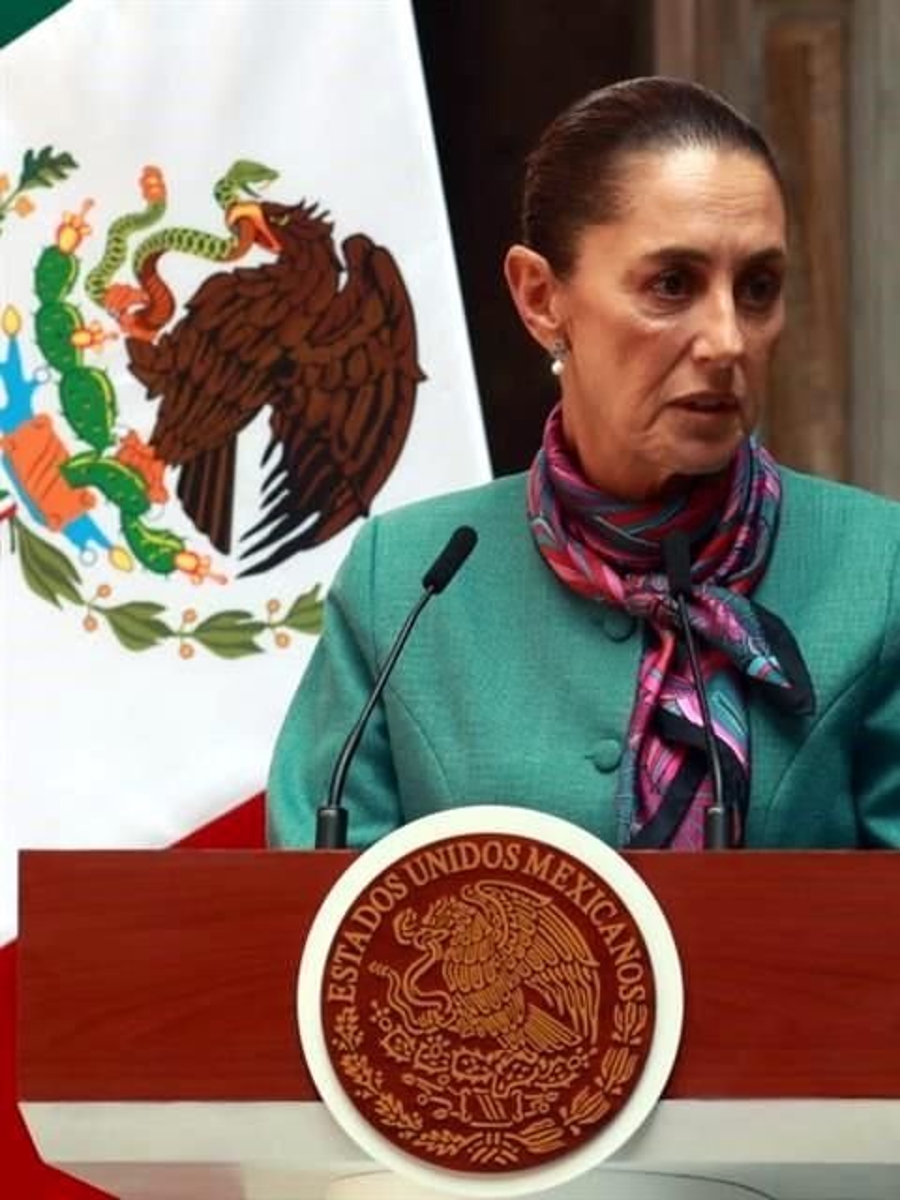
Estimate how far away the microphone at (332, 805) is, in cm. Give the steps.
Edges: (460, 526), (319, 850)
Actual span across the view ≈ 27.2 cm
Span in pixels = sqrt((460 - 319)^2 + (850 - 526)^2) = 353 px
Focal length ≈ 8900 px
Depth = focal length * actual span / span in pixels = 8900 * 27.2 / 353 = 685.8 cm
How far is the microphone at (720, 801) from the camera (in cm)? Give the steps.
Edges: (680, 534), (722, 851)
Actual span across the view ≈ 25.3 cm
Span in pixels = sqrt((722 - 680)^2 + (851 - 534)^2) = 320 px
Depth = focal length * actual span / span in pixels = 8900 * 25.3 / 320 = 703.7 cm
